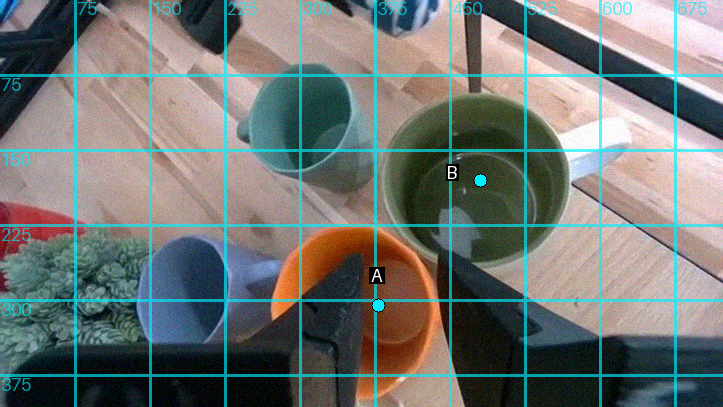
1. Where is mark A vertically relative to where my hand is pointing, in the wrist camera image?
4.4 inches down.
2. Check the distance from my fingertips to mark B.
~7.4 inches.
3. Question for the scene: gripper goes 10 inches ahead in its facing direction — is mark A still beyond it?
No.
